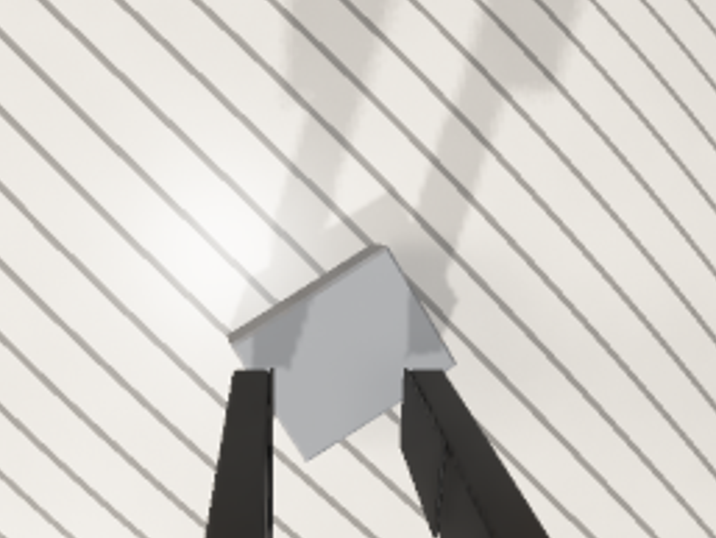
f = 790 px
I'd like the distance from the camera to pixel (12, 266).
about 16.7 cm
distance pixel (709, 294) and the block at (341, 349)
about 10.8 cm
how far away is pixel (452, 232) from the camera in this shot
about 18.8 cm
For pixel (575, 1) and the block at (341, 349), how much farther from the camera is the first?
about 2.6 cm
